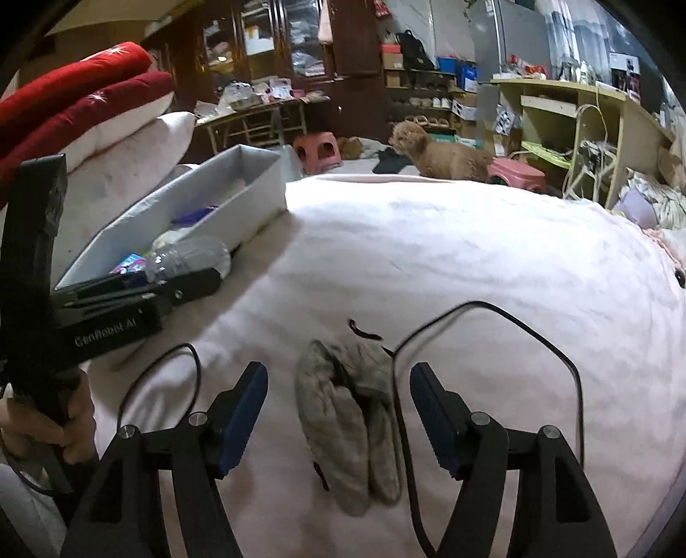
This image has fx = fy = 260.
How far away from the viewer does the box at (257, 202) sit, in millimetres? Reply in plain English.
Seen from the camera, the box at (257, 202) lies at a depth of 297 mm.
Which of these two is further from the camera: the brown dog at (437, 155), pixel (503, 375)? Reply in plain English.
In terms of distance to the camera, between the brown dog at (437, 155) and pixel (503, 375) the larger belongs to the brown dog at (437, 155).
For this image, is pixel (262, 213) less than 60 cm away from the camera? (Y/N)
Y
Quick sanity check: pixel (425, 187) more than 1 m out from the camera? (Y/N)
N
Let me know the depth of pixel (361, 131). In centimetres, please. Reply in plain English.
The distance from the camera to pixel (361, 131) is 180.2 cm.
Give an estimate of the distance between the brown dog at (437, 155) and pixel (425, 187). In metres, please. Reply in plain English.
The brown dog at (437, 155) and pixel (425, 187) are 0.678 m apart.
